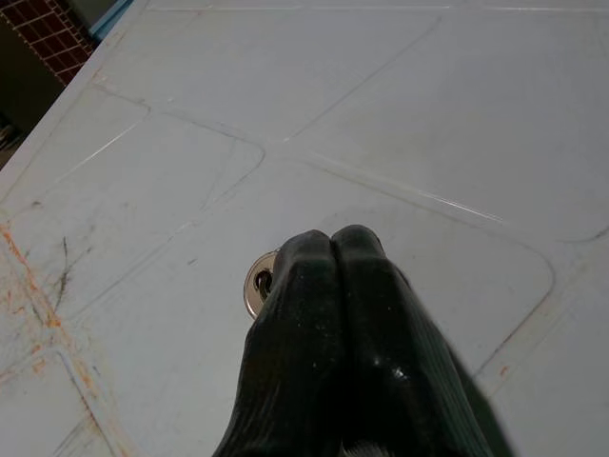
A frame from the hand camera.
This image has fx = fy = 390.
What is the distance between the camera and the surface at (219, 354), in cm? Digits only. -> 10.8
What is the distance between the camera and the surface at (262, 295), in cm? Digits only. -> 11.4
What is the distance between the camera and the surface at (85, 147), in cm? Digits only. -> 23.0
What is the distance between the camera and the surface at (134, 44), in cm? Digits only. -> 33.2
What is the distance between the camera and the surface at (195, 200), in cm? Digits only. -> 15.8
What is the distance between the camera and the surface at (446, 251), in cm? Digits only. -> 10.5
